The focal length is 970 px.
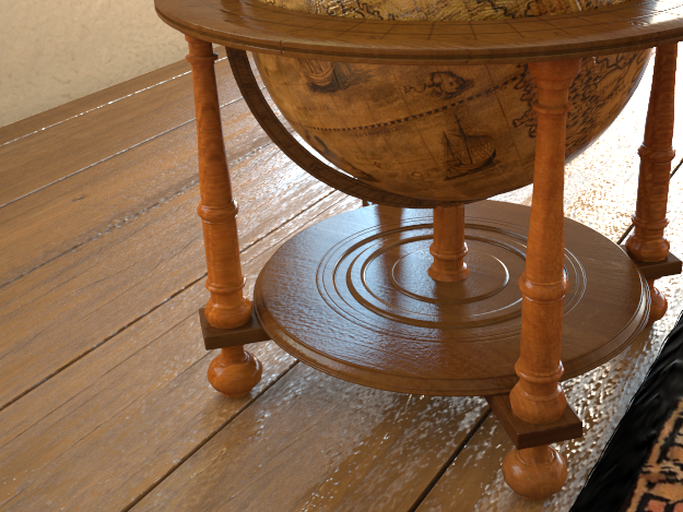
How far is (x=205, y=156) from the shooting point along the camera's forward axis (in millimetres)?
2124

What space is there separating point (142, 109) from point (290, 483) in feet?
9.10

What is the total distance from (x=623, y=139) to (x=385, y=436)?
2154 millimetres

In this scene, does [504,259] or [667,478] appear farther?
[504,259]

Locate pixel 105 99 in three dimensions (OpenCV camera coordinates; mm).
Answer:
(-1130, -750, 4654)

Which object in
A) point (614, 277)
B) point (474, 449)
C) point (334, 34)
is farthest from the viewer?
point (614, 277)

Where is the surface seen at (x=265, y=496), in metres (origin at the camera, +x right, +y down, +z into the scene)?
(-0.16, 0.51, 2.08)

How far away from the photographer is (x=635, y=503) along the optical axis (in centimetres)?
196

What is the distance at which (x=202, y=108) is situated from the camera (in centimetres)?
208

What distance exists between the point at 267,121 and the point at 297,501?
0.82 m

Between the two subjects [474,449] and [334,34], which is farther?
[474,449]

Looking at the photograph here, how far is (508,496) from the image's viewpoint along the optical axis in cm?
204

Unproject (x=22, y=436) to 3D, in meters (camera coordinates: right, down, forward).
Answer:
(-0.75, 0.42, 2.31)

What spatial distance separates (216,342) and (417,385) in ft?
1.72

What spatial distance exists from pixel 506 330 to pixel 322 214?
1308mm

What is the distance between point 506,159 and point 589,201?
61.4 inches

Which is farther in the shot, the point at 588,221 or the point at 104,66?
the point at 104,66

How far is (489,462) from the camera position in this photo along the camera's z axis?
2136 mm

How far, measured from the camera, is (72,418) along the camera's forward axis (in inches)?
93.1

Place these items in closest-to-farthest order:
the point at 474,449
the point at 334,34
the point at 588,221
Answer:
1. the point at 334,34
2. the point at 474,449
3. the point at 588,221

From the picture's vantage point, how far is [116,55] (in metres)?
4.84

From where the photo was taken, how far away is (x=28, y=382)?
250cm

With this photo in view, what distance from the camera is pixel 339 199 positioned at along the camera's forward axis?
347cm
